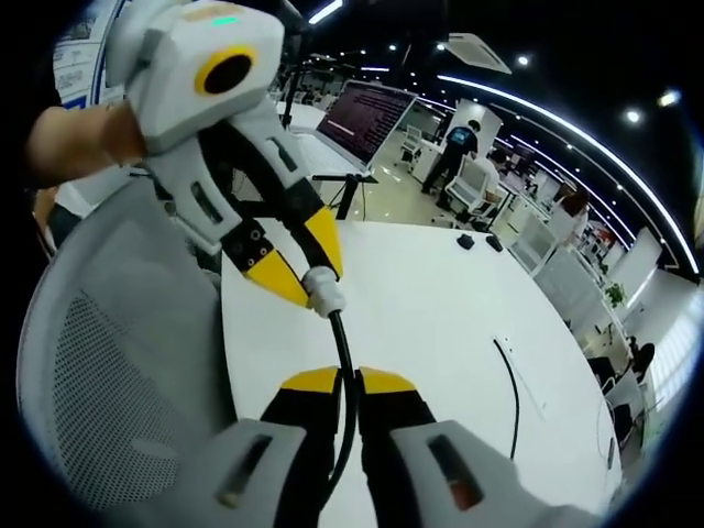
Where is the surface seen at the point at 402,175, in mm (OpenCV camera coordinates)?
(882, -1615, 3810)

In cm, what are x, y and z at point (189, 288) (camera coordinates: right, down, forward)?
(-21.9, 2.9, 25.7)

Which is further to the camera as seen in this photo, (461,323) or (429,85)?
(429,85)

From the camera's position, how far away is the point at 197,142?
0.087m

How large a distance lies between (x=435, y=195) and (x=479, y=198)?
134.9cm

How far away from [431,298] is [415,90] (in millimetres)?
6431

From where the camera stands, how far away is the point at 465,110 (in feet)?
13.920

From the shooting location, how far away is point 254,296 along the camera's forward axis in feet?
1.193

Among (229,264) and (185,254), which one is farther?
(229,264)

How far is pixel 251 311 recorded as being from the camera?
0.340m

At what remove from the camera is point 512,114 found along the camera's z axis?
11.436 feet

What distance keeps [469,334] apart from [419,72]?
253.99 inches

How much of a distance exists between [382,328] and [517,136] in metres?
6.629

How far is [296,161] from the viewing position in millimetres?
124

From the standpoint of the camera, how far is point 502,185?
2671mm

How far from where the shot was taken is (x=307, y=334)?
1.135 ft

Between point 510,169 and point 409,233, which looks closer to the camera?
point 409,233

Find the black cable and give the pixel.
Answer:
(345, 352)
